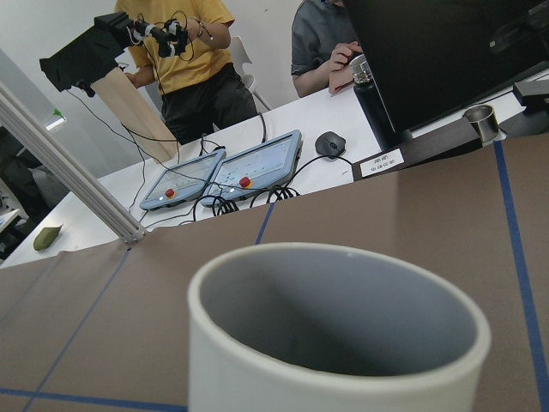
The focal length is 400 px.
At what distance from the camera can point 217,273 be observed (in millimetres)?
132

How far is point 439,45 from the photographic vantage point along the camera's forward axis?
0.591 m

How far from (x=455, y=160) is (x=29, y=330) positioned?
0.977 metres

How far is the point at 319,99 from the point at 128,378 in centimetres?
98.9

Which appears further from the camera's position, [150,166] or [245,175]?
[150,166]

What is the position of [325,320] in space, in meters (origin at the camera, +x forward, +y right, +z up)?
(0.155, 0.019, -0.045)

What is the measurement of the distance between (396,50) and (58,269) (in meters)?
1.024

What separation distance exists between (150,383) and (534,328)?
1.668 feet

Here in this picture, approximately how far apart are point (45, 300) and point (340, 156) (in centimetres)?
82.9

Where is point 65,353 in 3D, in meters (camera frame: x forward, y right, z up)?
(0.774, -0.411, -0.291)

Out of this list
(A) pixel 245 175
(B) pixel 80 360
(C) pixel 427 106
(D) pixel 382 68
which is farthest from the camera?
(A) pixel 245 175

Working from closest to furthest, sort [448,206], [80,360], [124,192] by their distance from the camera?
[448,206]
[80,360]
[124,192]

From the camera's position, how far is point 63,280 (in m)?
1.038

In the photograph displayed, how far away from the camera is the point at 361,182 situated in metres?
0.686

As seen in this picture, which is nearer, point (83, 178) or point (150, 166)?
point (83, 178)

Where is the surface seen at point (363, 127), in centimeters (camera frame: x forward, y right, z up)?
(103.0, 22.8, 20.0)

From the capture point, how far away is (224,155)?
132.7 centimetres

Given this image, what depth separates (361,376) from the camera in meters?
0.157

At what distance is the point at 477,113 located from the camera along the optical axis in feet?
2.466

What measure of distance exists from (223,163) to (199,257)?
0.526m

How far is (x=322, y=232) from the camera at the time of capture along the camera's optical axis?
2.114ft

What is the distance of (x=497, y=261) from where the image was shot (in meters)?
0.451

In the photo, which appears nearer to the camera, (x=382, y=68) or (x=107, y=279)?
(x=382, y=68)
